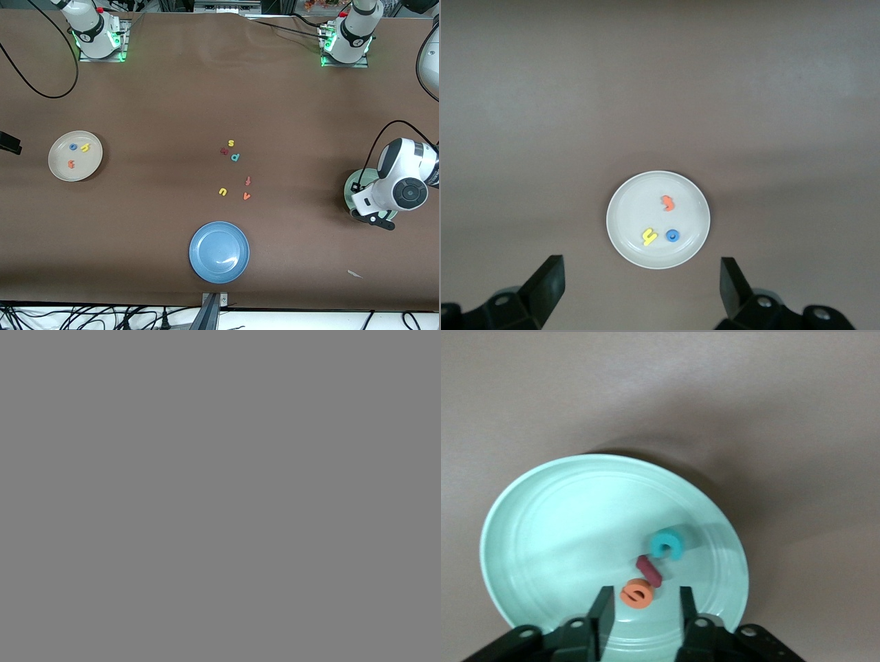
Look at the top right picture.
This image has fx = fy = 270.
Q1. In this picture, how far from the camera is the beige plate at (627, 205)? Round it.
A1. approx. 52 centimetres

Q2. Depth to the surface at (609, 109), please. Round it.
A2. approx. 49 centimetres

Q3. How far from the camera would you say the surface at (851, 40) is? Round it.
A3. approx. 48 centimetres

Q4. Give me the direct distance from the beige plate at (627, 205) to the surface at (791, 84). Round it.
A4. approx. 39 centimetres

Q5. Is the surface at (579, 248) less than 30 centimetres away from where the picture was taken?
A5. no

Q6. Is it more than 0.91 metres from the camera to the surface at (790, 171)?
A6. no

